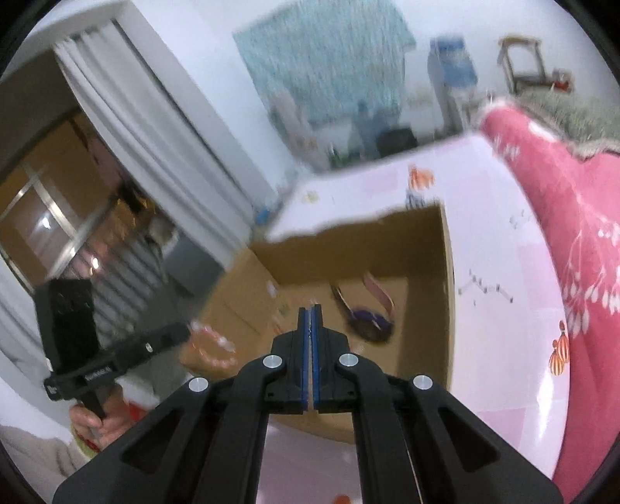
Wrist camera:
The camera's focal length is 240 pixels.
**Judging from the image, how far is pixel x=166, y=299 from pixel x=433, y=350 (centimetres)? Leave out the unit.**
228.7

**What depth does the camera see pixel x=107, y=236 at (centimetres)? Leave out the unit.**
178.7

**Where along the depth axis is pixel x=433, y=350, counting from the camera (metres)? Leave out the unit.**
0.223

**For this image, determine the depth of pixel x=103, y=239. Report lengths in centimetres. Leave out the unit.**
175.4

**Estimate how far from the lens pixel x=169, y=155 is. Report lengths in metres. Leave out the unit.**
1.247

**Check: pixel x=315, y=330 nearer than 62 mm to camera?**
no

